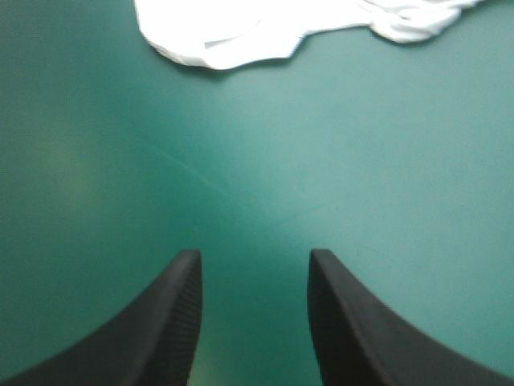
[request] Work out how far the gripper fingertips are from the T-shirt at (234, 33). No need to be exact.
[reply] 25 centimeters.
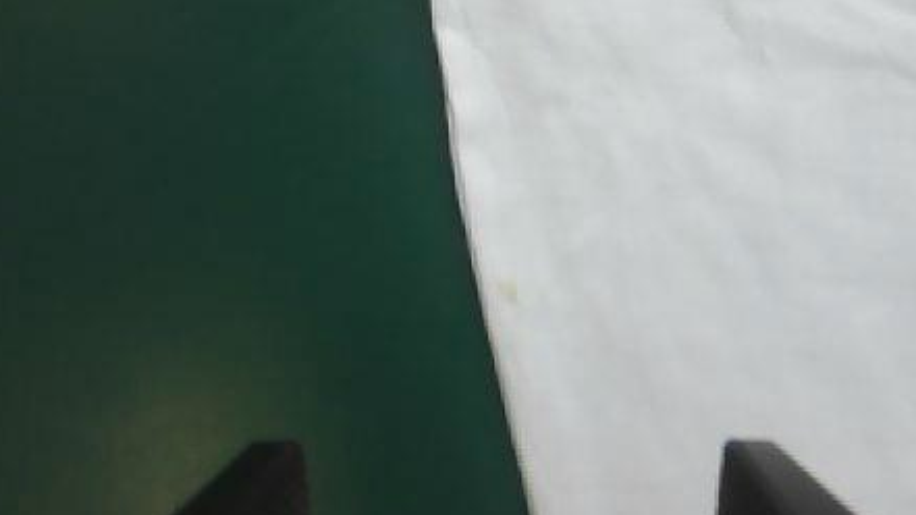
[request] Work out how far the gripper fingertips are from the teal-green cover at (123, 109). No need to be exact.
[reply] 18 centimeters.
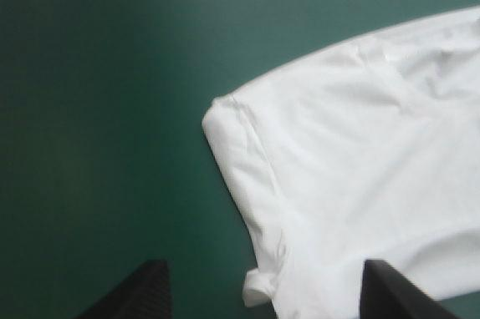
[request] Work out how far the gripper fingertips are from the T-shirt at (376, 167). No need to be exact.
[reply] 32 centimeters.
